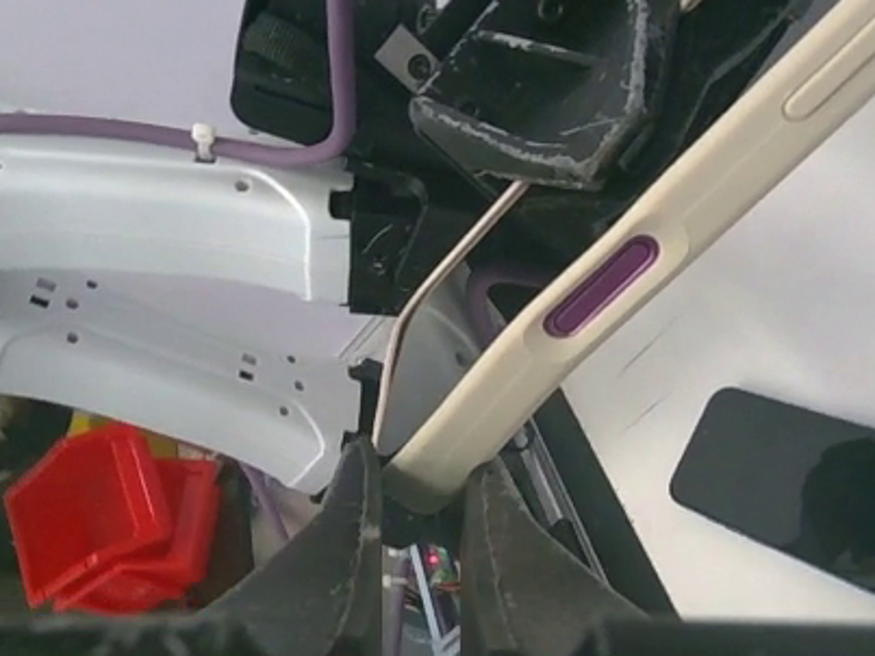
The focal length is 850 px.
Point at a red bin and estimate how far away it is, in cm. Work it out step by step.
Location: (109, 518)
Edge pixels: (7, 518), (218, 518)
Apparent size = 218 - 7 = 211 px
Physical size ≈ 21.1 cm
Depth = focal length * physical size / apparent size = 850 * 21.1 / 211 = 85.0 cm
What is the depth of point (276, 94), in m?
0.29
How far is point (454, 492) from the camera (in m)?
0.14
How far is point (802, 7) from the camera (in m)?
0.19
